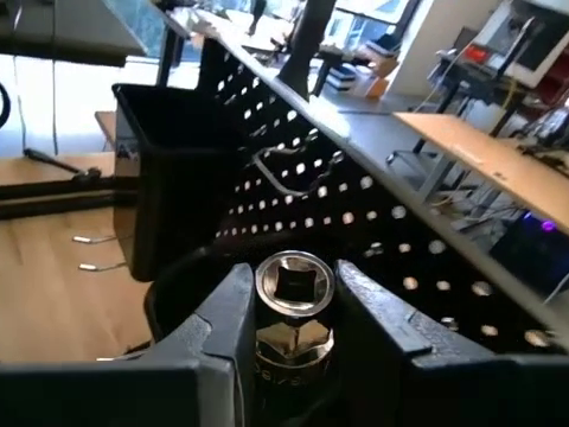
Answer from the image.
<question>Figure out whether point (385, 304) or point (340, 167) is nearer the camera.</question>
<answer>point (385, 304)</answer>
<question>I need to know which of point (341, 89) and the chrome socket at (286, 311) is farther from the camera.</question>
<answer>point (341, 89)</answer>
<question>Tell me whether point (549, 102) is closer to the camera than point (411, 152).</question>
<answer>yes</answer>
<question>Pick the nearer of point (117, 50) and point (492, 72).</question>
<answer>point (117, 50)</answer>
